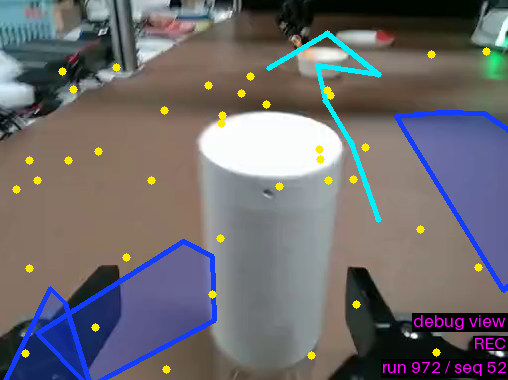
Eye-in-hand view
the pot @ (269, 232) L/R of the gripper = right
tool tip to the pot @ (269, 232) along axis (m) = 0.01
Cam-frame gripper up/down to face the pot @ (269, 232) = up
